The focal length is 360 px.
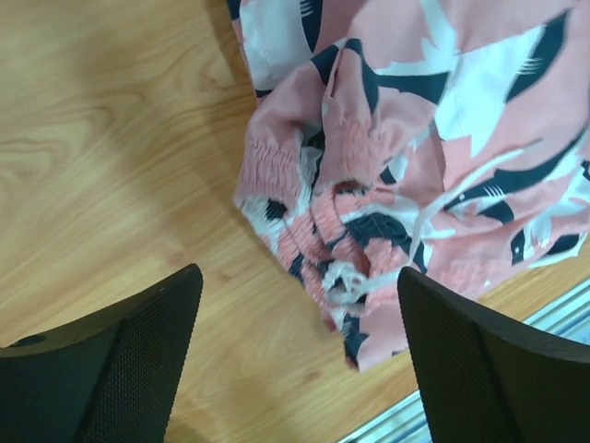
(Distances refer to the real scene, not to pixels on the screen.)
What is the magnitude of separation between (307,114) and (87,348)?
143mm

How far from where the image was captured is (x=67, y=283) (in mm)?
218

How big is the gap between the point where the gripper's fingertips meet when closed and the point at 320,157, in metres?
0.070

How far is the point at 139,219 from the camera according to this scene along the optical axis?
215 millimetres

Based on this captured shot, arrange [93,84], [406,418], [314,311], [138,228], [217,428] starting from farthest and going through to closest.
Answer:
[406,418]
[217,428]
[314,311]
[138,228]
[93,84]

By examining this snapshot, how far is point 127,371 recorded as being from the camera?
8.6 cm

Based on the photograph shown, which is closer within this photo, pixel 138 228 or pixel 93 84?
pixel 93 84

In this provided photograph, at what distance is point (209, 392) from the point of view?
0.295 m

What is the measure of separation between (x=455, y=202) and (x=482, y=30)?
0.107 metres

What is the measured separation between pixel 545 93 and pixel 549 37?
0.099 ft

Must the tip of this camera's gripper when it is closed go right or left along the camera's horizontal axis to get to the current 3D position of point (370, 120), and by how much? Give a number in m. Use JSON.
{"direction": "right", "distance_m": 0.033}

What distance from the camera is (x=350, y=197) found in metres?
0.221

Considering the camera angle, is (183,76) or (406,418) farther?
(406,418)

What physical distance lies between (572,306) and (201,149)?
1.513 ft

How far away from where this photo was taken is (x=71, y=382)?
0.065m

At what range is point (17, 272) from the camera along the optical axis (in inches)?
8.08

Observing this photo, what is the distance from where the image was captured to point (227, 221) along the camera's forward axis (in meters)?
0.234

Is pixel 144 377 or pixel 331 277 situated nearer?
pixel 144 377

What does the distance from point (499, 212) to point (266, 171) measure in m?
0.169

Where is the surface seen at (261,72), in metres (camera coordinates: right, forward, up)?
(-0.020, 0.181, 0.077)

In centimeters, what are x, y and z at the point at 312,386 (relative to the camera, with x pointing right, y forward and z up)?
(1.0, 33.4, -15.1)

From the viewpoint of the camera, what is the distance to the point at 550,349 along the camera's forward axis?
68 mm

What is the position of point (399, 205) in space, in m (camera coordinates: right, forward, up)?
(0.064, 0.234, 0.012)

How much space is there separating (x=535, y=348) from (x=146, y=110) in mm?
196

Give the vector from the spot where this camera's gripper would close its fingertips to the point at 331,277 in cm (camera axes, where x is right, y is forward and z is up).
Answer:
(2.0, 8.1, -1.3)

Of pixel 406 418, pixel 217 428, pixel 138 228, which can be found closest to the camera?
pixel 138 228

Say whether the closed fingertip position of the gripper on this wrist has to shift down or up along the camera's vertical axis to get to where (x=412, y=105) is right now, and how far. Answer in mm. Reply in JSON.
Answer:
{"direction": "up", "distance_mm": 78}
